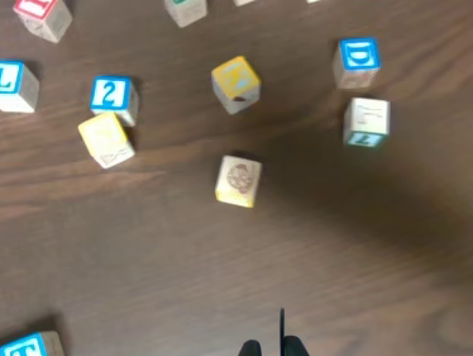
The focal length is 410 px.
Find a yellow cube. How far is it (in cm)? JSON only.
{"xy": [110, 150], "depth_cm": 32.2}
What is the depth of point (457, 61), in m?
0.396
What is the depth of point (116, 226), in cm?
34.0
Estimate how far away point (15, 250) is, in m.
0.331
